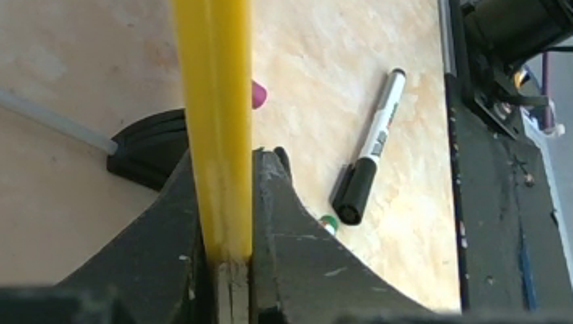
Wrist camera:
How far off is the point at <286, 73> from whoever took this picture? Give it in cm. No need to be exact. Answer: 35
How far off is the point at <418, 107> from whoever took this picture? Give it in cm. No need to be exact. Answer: 45
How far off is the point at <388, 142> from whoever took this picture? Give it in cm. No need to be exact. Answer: 40
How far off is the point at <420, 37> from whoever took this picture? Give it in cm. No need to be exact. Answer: 51
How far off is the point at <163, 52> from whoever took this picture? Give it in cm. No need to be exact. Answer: 29
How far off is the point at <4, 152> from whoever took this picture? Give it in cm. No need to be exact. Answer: 21
